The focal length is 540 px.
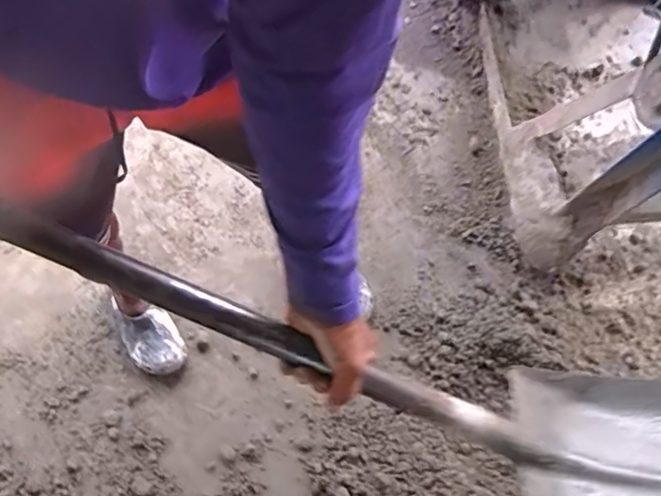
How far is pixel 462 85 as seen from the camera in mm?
1491

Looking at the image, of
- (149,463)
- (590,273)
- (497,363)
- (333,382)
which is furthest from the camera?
(590,273)

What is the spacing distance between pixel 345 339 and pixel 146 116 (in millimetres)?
377

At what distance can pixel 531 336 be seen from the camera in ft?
4.006

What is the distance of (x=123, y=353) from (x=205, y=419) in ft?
0.761

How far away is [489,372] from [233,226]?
65.6 centimetres

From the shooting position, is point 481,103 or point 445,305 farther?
point 481,103

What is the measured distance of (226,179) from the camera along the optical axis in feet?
4.291

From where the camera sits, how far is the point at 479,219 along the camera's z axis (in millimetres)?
1361

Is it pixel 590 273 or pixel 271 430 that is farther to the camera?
pixel 590 273

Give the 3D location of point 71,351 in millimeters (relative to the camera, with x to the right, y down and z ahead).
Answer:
(-569, 225, 1109)

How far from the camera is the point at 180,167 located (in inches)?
51.51

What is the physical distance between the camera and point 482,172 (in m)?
1.411

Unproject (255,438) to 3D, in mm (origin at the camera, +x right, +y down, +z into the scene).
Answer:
(-161, 405, 1096)

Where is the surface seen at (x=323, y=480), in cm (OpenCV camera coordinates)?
(-1.6, 48.4, 107.7)

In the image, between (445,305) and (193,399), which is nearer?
(193,399)

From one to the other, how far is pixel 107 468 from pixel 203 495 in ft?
0.685

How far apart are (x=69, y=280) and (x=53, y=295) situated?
5.0 cm

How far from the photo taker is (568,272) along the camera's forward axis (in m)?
1.348

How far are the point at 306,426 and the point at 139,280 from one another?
741 mm

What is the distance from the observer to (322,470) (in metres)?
1.087

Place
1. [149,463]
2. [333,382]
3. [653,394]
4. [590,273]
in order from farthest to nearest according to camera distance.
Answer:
[590,273] → [149,463] → [653,394] → [333,382]

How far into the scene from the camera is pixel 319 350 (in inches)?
19.77
